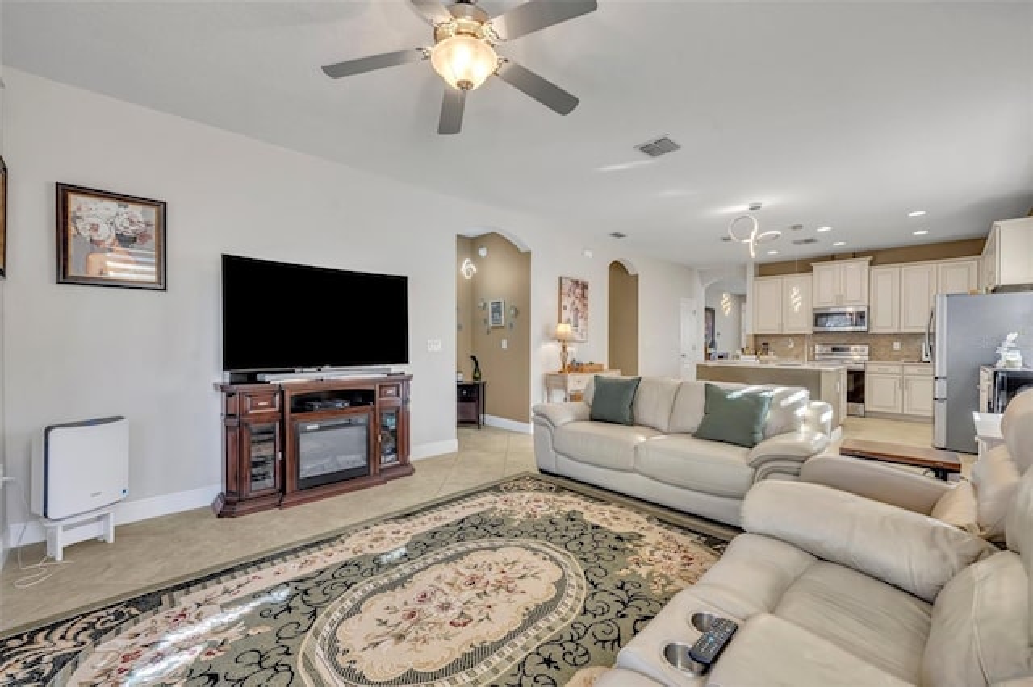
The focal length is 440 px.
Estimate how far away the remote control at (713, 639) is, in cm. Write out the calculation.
Opposite edges: (728, 619), (696, 663)
Actual size across the view ≈ 13.0 cm
Size in pixels = √((728 − 696)² + (663 − 619)²) = 54 px
Distance from the camera = focal length × actual size / size in pixels = 440 × 13.0 / 54 = 105.9 cm
